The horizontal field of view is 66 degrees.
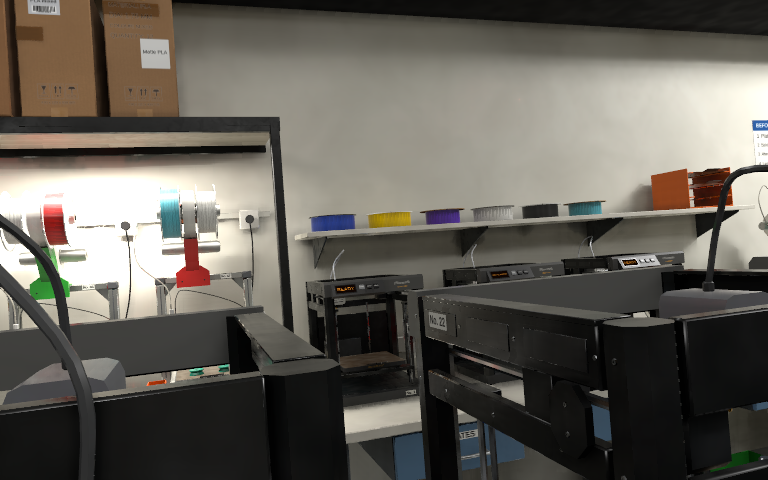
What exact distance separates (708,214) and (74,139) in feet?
10.026

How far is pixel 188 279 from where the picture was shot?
220.8 cm

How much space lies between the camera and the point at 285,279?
2.090 metres

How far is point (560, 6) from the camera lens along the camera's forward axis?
2800 millimetres

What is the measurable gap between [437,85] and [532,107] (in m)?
0.520

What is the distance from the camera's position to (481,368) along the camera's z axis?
2.438 meters

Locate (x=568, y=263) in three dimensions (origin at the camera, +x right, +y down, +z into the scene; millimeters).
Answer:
(869, 111, 2779)

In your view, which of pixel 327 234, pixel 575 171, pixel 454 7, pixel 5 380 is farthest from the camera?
pixel 575 171

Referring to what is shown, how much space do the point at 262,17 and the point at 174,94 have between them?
0.747 m

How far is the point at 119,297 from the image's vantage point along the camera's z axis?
2346 millimetres

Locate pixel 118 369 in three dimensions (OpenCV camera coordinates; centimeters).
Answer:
(-18.0, 8.8, 40.1)

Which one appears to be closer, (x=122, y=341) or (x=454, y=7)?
(x=122, y=341)

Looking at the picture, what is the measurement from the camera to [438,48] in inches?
110.92

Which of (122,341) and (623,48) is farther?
(623,48)

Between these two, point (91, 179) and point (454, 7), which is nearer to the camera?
point (91, 179)

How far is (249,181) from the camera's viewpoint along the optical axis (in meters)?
2.520

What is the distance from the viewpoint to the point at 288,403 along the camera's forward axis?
275 millimetres

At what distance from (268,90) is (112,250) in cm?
92.6

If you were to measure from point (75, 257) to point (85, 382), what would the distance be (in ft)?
7.137

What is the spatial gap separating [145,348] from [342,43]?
2321mm

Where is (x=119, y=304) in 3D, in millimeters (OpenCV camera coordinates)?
(-978, 238, 2180)

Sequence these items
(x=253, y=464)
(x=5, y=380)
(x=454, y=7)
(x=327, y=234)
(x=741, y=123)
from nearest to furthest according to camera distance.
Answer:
(x=253, y=464) → (x=5, y=380) → (x=327, y=234) → (x=454, y=7) → (x=741, y=123)

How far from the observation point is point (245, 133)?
2263 millimetres
